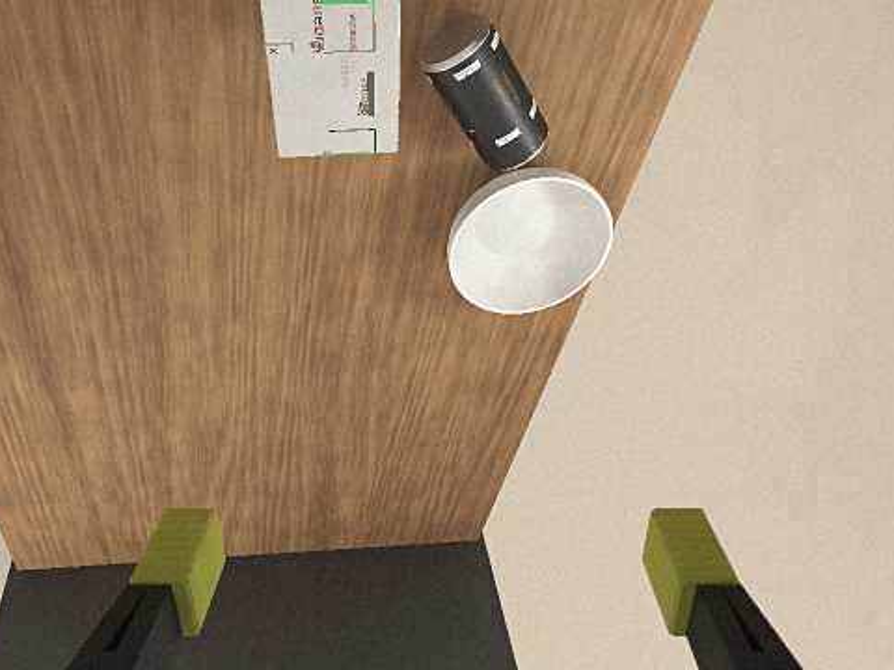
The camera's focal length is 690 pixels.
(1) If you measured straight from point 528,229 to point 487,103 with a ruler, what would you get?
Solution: 20.1 cm
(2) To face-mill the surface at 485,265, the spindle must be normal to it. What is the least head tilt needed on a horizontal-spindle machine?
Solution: 54°
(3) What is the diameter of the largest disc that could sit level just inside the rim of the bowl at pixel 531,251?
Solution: 16.3 cm
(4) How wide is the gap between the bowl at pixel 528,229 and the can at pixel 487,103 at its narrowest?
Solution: 1.4 cm
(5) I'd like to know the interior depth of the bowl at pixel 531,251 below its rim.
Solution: 5.3 cm
